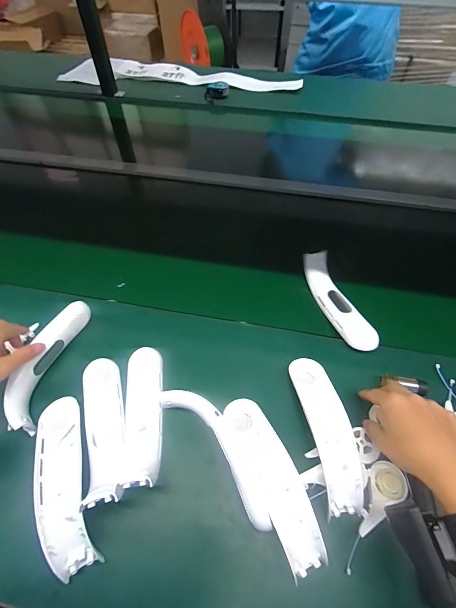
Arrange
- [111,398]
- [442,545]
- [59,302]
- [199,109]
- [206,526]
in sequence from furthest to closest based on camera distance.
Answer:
[199,109] > [59,302] > [111,398] > [206,526] > [442,545]

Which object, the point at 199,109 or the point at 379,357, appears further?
the point at 199,109

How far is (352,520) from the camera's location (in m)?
0.35

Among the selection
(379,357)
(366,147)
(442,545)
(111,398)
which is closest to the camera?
(442,545)

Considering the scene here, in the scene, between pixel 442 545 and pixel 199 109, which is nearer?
pixel 442 545

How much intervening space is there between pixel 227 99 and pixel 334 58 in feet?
2.26

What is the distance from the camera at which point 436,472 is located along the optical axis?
271mm

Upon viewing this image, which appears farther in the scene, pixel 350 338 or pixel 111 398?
pixel 350 338

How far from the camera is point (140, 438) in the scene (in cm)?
39.2

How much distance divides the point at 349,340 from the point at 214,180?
52.5cm

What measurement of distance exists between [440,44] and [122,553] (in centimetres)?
230.9

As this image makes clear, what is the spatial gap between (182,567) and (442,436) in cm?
32.4

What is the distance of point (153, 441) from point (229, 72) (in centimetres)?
132.6

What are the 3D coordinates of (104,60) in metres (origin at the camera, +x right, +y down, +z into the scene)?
(-0.421, -0.829, 1.010)

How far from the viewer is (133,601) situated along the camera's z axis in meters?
0.33

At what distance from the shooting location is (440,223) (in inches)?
47.88

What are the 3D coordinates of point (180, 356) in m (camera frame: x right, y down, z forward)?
(-0.078, 0.085, 0.484)

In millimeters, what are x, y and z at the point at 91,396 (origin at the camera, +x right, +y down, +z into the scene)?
(-195, 131, 422)

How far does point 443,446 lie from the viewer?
28.3 cm

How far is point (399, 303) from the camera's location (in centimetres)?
57.1

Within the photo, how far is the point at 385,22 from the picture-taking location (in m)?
1.22

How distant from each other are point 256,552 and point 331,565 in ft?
0.27

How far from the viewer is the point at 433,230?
48.82 inches
